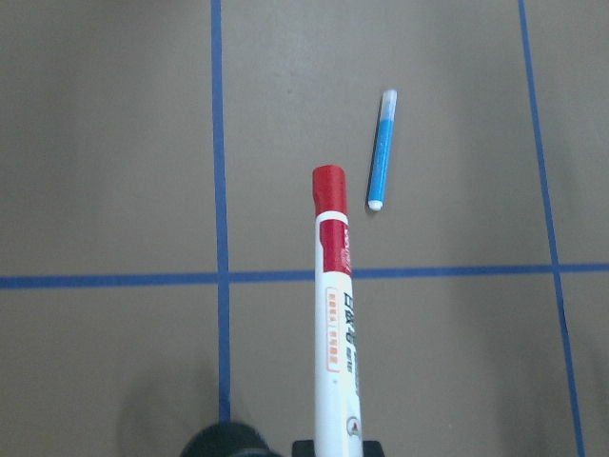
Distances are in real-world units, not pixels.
### I want to know how far point column 83, row 351 is from point column 285, row 173. Reply in plain English.
Close to 23.5 cm.

### Which is closest to the camera between point column 13, row 280 and point column 285, row 173? Reply in plain English.
The nearer one is point column 13, row 280.

### What's the depth of point column 245, row 303 in this frame? Reply in plain English.
About 39.4 cm.

### Compute the depth of point column 212, row 188 in camera coordinates. Reply in plain English.
Roughly 40.9 cm from the viewpoint.

